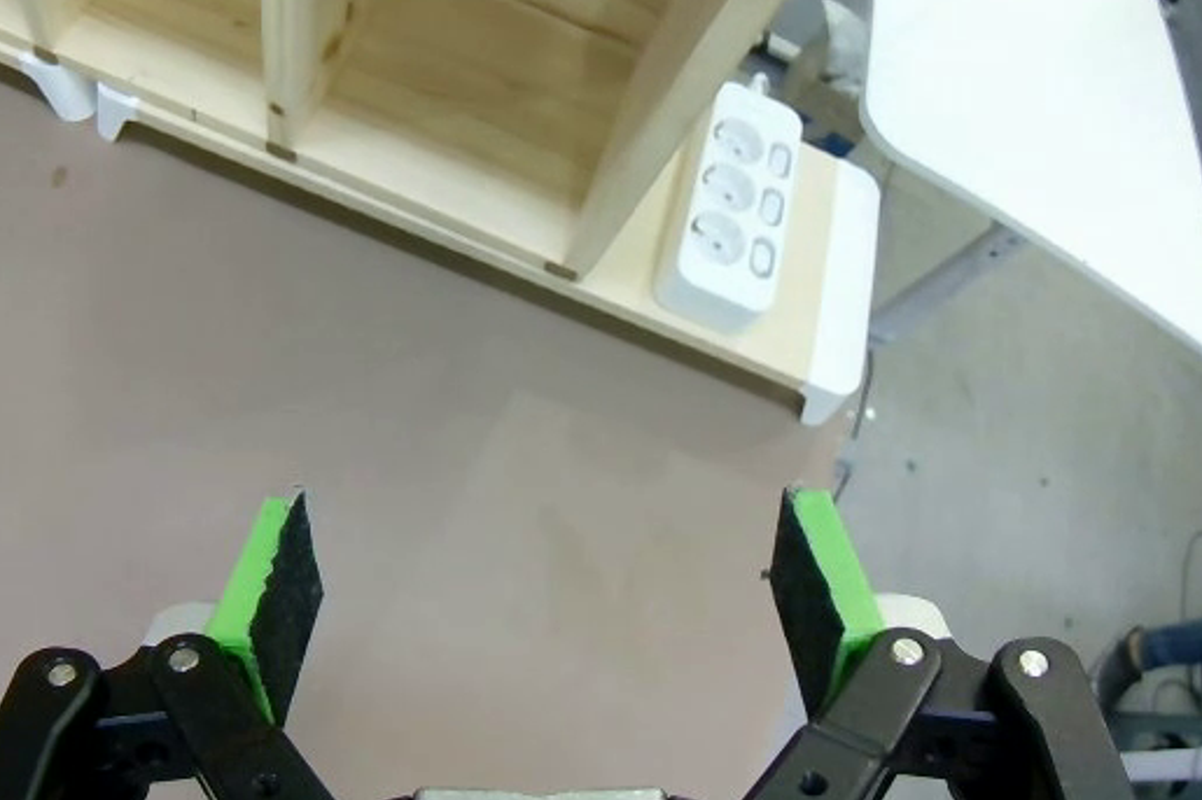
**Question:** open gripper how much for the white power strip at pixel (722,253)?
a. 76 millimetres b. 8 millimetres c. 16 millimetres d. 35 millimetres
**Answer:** a.

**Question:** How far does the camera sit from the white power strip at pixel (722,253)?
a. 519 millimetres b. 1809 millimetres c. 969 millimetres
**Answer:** a.

